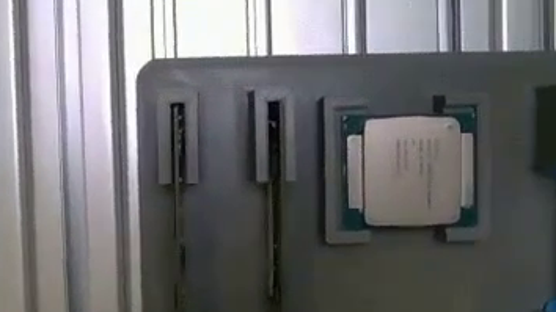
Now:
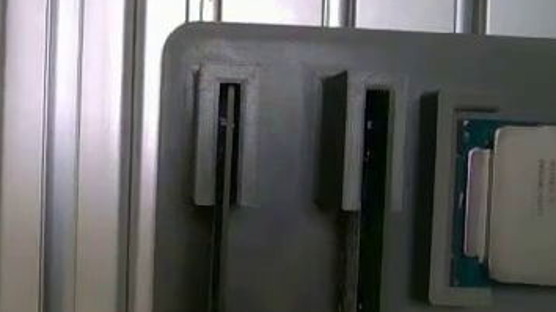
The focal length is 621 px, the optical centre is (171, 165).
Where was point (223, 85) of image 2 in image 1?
[172, 105]
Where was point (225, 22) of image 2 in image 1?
[176, 58]
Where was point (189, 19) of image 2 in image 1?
[154, 55]
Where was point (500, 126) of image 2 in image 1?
[367, 118]
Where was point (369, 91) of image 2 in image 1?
[270, 103]
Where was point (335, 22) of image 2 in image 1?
[258, 46]
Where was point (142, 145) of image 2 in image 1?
[127, 145]
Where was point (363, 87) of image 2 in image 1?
[265, 100]
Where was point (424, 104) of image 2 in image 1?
[318, 105]
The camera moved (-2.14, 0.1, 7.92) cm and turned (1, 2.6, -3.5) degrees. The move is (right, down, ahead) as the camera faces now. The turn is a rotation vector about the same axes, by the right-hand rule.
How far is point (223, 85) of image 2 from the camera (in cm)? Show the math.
In image 1: (172, 105)
Lens distortion: small
With the camera's turn undone = (172, 105) rotated by (-1, -2.6, 3.5) degrees = (147, 115)
Parallax in x = 147 − 223 = -76 px
Pixels from centre = 147 − 171 = -24 px
Depth = (focal length × move right − pixels from centre × move ahead) / parallax = (621 × (-2.14) − (-24) × 7.92) / (-76) = (-1328.94 − (-190.08)) / (-76) = -1138.86 / (-76) = 15.0 cm
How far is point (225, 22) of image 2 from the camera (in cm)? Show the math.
In image 1: (176, 58)
Lens distortion: small
With the camera's turn undone = (176, 58) rotated by (-1, -2.6, 3.5) degrees = (154, 69)
Parallax in x = 154 − 225 = -71 px
Pixels from centre = 154 − 171 = -17 px
Depth = (focal length × move right − pixels from centre × move ahead) / parallax = (621 × (-2.14) − (-17) × 7.92) / (-71) = (-1328.94 − (-134.64)) / (-71) = -1194.3 / (-71) = 16.8 cm
